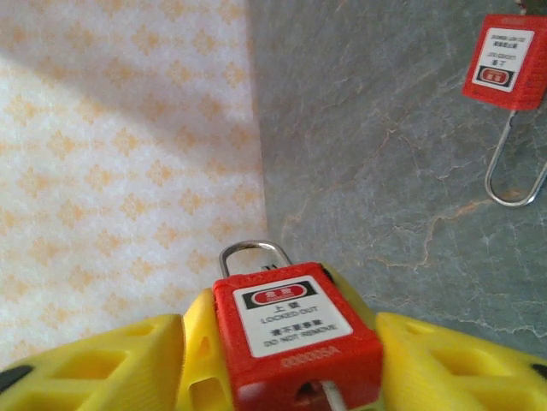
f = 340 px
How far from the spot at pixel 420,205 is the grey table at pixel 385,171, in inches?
About 2.2 in, straight-line.
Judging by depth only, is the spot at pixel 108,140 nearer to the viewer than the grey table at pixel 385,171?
No
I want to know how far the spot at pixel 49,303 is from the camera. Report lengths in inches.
It's about 27.2 in away.
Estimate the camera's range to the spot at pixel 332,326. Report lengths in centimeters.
About 8.8 cm from the camera.
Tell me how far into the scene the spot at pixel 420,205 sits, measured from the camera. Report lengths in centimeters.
The spot at pixel 420,205 sits about 28.4 cm away.
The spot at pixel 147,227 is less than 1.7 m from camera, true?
Yes
